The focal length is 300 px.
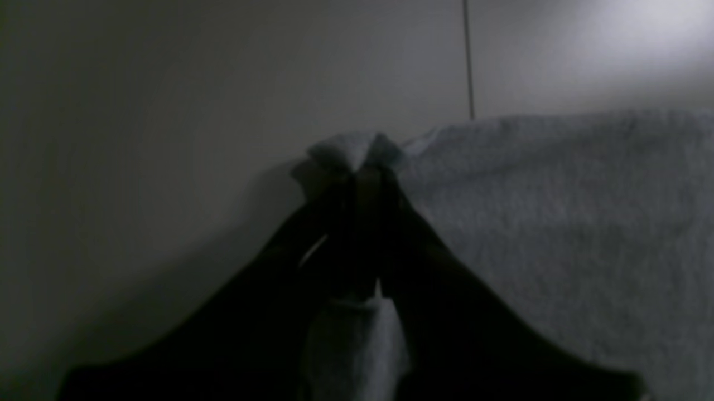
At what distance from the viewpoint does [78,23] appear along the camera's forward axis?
0.099m

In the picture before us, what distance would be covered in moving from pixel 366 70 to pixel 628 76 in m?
0.129

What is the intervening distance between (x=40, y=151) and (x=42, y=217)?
0.071 ft

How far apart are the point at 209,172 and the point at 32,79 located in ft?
0.207

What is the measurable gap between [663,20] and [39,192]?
274 millimetres

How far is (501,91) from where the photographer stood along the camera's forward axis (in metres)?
0.131

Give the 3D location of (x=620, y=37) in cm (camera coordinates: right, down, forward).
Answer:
(12.2, -7.9, 14.1)

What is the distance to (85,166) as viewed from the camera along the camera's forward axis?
10.0cm

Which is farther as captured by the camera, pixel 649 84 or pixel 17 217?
pixel 649 84

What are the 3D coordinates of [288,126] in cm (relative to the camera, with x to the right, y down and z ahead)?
(-2.8, -2.9, 11.2)

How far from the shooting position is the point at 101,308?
0.332ft

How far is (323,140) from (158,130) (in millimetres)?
57

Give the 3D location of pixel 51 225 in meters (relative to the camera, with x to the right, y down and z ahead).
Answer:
(-0.103, 0.007, 0.098)

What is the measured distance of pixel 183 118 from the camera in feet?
0.347

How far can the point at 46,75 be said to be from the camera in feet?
0.321

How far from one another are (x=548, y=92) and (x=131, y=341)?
0.193m

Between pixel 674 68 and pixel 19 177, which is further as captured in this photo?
pixel 674 68

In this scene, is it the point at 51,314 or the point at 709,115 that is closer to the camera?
the point at 51,314

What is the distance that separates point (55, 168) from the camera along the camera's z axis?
9.8 centimetres

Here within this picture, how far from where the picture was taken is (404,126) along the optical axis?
12.2cm

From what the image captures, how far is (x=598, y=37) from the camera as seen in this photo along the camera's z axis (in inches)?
5.46
